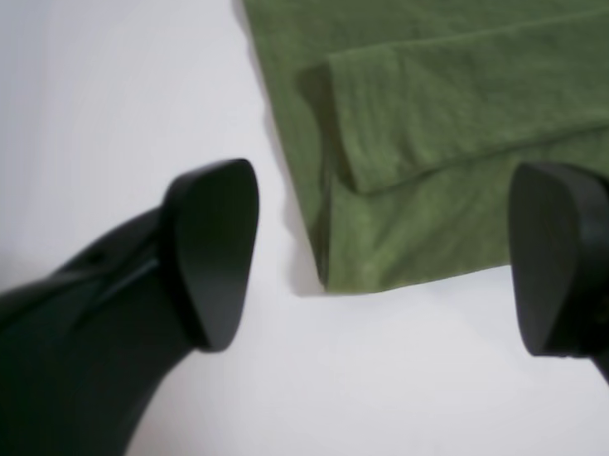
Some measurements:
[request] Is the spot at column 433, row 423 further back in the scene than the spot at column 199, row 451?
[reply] no
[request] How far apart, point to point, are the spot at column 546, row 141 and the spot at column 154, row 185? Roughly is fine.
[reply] distance from the spot at column 546, row 141 to the spot at column 154, row 185 is roughly 0.22 meters
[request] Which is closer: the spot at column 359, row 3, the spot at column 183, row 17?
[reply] Measured from the camera, the closer of the spot at column 359, row 3 and the spot at column 183, row 17 is the spot at column 359, row 3.
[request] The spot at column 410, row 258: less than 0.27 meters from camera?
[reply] yes
